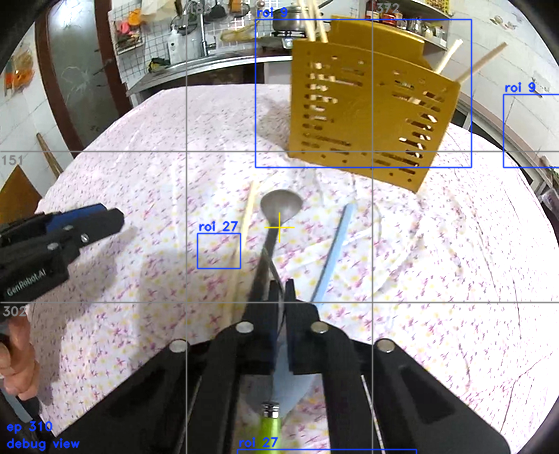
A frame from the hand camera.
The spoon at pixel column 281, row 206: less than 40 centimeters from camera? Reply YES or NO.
YES

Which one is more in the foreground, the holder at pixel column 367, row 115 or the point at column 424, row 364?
The point at column 424, row 364

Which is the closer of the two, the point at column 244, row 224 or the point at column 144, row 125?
The point at column 244, row 224

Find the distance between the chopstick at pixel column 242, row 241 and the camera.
16.5 centimeters

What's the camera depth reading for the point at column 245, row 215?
18.0 centimeters

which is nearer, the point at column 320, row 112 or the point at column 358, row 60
The point at column 358, row 60

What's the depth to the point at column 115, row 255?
15.2 centimeters

